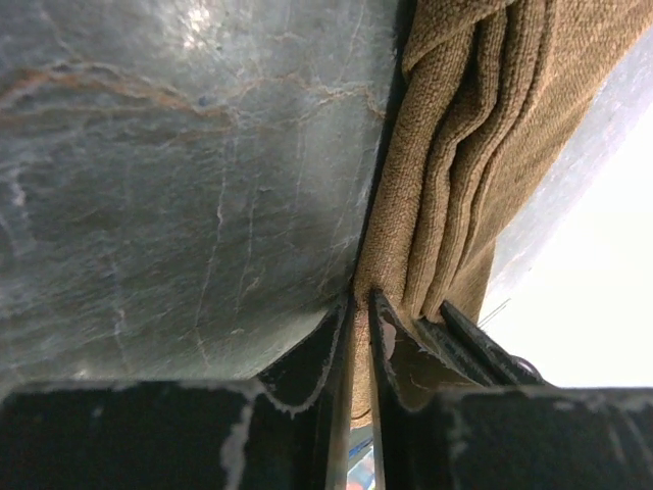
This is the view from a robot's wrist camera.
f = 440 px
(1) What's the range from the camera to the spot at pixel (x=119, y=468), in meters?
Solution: ~0.031 m
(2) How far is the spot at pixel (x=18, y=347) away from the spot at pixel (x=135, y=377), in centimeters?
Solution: ~2.8 cm
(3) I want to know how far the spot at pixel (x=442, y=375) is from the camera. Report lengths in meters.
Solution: ~0.078 m
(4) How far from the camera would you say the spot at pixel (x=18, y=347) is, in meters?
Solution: ~0.067 m
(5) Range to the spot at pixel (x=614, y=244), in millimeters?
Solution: ~646 mm
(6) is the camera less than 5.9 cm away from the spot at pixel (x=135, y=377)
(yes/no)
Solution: no
